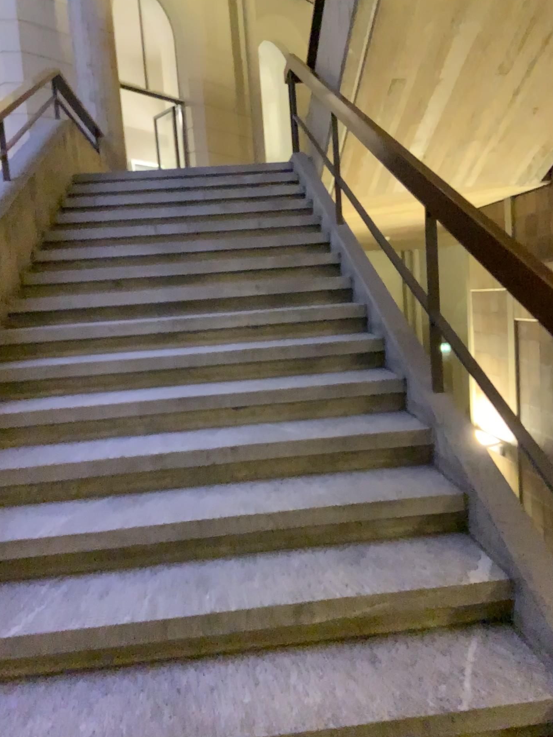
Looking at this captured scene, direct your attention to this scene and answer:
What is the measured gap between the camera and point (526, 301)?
173cm

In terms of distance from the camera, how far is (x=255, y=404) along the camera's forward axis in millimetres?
2759

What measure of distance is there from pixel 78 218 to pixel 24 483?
282 centimetres

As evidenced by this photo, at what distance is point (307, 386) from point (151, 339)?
926mm

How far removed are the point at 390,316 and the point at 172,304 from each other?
48.1 inches

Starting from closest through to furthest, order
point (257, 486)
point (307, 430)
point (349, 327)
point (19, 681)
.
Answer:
point (19, 681) → point (257, 486) → point (307, 430) → point (349, 327)

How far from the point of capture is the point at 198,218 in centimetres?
466

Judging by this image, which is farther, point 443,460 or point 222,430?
point 222,430

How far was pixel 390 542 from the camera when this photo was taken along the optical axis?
6.95 feet

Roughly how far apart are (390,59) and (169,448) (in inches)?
132

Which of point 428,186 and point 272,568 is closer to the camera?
point 272,568

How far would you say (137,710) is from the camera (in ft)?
5.22

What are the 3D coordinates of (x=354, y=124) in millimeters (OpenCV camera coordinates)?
(384, -1195, 3086)

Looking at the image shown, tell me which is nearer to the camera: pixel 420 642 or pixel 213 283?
pixel 420 642

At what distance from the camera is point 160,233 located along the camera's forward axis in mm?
4388

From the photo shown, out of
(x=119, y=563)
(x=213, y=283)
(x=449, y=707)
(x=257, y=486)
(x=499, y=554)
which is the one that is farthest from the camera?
(x=213, y=283)

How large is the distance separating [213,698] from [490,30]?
438cm

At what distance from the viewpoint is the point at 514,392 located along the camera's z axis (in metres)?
1.92

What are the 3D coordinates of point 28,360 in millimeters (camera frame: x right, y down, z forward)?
(-1191, -40, 3024)

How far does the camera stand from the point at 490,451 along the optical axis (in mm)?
2101

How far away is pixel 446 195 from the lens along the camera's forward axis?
2.22 m

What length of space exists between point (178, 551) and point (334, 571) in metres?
0.54

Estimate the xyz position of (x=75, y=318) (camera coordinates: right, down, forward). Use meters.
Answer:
(-1.08, -0.27, 3.39)
